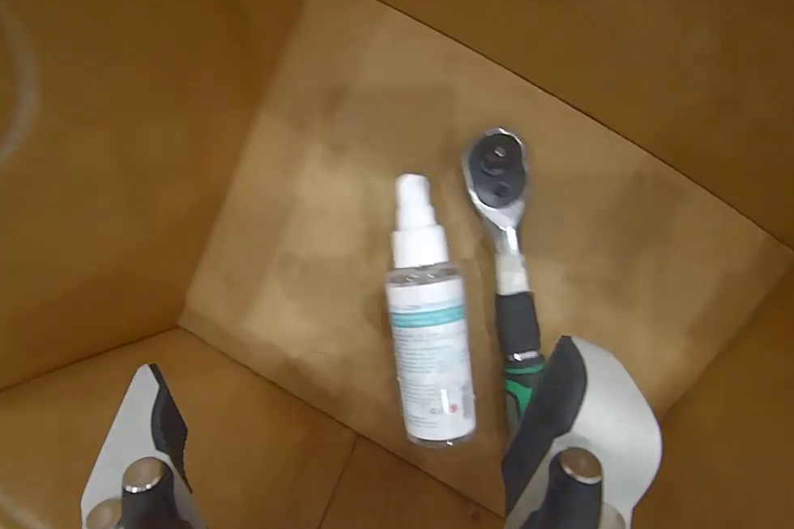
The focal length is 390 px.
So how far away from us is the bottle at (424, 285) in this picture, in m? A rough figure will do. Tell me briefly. From the lens, the bottle at (424, 285) is about 0.19 m away.
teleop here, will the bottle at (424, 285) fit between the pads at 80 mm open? yes
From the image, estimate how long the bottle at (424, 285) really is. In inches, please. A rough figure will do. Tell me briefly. Lengthwise, the bottle at (424, 285) comes in at around 6 in.
